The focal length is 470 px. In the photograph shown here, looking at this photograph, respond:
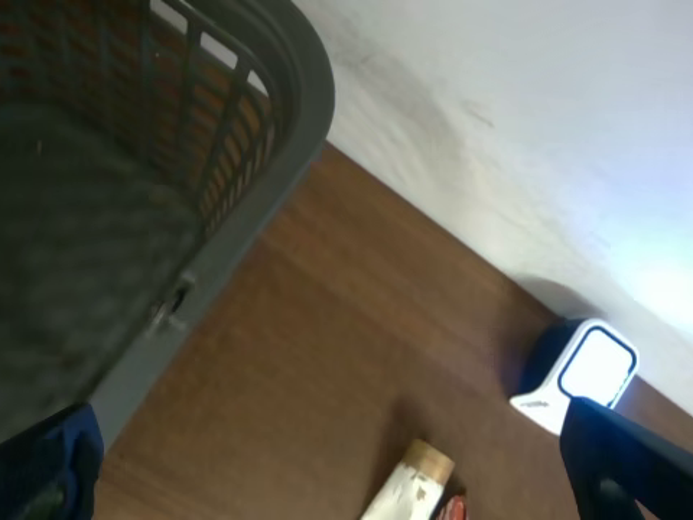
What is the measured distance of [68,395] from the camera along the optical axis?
0.380 metres

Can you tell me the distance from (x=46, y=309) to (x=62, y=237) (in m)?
0.065

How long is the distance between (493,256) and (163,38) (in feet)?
1.470

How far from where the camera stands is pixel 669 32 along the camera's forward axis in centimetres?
30.5

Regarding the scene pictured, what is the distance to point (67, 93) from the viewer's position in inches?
16.09

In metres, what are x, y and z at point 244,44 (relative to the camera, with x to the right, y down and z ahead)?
(-0.058, -0.123, 0.266)

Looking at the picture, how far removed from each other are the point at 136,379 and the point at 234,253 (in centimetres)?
6.6

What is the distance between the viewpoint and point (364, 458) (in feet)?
1.601

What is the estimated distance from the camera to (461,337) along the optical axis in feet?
1.860

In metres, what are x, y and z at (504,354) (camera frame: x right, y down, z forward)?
(0.194, 0.117, 0.582)

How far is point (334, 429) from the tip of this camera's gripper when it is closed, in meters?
0.415

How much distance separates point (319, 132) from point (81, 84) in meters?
0.269

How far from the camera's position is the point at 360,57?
44.9 centimetres

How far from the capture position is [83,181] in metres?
0.425

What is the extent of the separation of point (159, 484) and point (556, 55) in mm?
489

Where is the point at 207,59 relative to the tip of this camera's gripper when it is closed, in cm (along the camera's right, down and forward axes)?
(-8.3, -15.9, 19.4)

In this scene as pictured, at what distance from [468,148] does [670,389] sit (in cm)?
45.7

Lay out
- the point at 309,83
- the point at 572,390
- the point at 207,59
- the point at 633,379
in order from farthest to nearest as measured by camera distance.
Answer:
the point at 633,379
the point at 572,390
the point at 207,59
the point at 309,83

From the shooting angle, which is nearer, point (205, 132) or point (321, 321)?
point (205, 132)

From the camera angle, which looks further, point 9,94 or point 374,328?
point 374,328

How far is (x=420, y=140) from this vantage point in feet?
1.641

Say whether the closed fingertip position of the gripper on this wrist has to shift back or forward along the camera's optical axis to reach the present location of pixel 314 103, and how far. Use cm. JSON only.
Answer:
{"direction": "forward", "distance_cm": 14.9}

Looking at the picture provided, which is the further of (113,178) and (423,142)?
(423,142)

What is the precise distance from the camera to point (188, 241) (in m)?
0.444

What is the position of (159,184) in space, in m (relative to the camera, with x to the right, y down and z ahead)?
(-0.181, -0.073, 0.447)

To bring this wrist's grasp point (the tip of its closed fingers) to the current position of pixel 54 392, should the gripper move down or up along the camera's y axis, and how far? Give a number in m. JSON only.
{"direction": "down", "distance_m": 0.075}

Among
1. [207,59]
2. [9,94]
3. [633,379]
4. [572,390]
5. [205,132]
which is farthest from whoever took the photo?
[633,379]
